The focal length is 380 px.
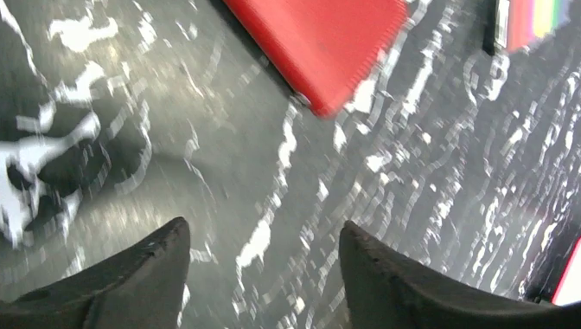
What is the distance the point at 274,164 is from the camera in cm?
20.7

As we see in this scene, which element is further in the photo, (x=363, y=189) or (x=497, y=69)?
(x=497, y=69)

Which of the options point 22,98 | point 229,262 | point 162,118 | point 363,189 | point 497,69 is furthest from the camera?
point 497,69

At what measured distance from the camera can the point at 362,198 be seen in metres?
0.262

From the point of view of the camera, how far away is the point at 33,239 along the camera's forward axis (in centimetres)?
14.3

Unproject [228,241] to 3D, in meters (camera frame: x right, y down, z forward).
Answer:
(-0.034, 0.042, 0.202)

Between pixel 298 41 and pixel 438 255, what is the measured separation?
0.866 feet

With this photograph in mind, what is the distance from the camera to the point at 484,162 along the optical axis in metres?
0.355

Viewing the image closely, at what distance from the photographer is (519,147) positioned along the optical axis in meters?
0.393

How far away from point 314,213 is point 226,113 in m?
0.091

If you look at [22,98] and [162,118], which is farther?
[162,118]

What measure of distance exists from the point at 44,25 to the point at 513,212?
46.7 cm

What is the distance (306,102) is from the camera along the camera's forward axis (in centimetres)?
19.5

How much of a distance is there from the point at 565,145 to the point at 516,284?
19.0 centimetres

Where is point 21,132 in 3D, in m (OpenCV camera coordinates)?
(-0.100, -0.012, 0.132)

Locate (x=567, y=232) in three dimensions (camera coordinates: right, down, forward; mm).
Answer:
(419, 103, 581)

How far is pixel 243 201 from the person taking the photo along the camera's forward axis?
201mm

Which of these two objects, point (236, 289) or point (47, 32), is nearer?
point (47, 32)

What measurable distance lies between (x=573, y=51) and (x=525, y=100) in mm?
94

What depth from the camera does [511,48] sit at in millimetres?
295

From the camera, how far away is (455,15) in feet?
0.883

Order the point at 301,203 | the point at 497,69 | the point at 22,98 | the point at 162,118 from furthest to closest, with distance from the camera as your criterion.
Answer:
the point at 497,69, the point at 301,203, the point at 162,118, the point at 22,98

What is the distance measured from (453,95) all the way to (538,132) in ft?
0.591
